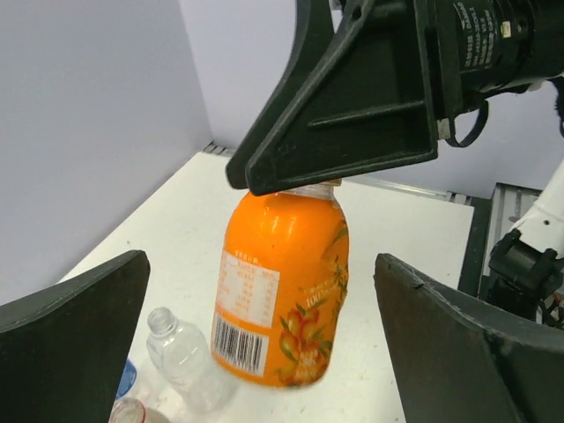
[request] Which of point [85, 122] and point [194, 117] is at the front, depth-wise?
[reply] Point [85, 122] is in front.
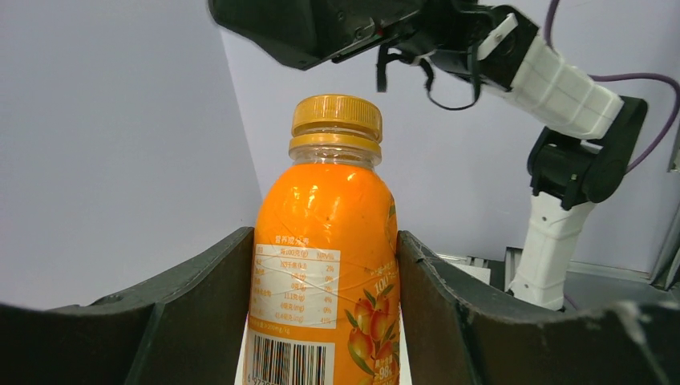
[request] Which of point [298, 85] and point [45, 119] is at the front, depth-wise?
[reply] Point [45, 119] is in front.
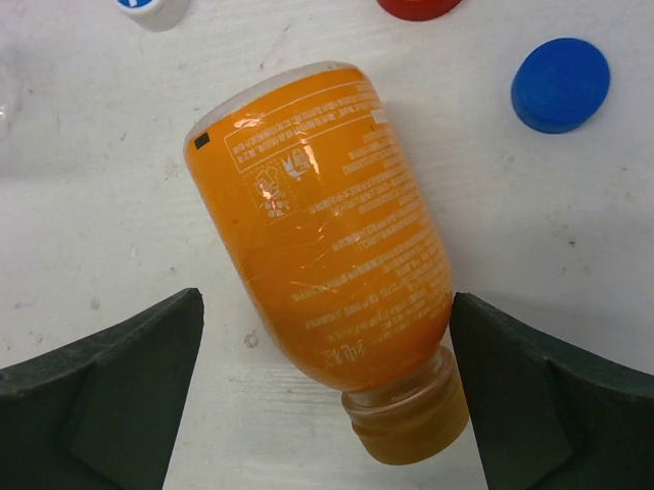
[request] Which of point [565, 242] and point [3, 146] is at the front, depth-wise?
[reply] Point [565, 242] is in front.
